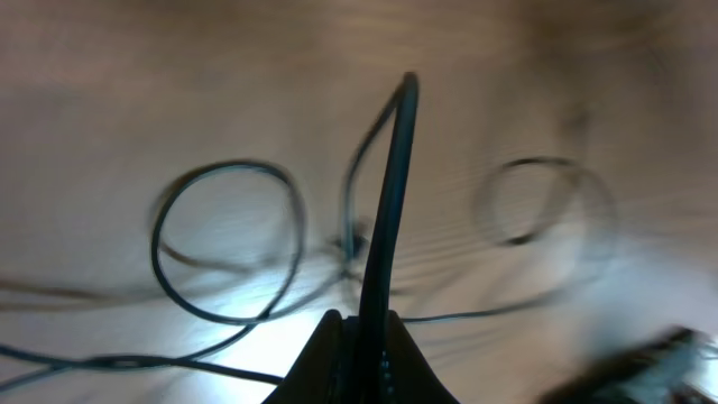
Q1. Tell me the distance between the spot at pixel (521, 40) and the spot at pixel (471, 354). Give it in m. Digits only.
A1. 0.300

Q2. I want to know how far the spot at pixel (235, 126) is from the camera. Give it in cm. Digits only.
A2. 24.0

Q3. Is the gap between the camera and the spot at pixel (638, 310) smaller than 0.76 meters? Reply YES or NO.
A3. YES.

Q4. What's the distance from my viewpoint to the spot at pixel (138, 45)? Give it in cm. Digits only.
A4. 21.1

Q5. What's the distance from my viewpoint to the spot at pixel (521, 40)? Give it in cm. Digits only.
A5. 32.2

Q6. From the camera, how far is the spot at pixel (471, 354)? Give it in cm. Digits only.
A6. 36.4

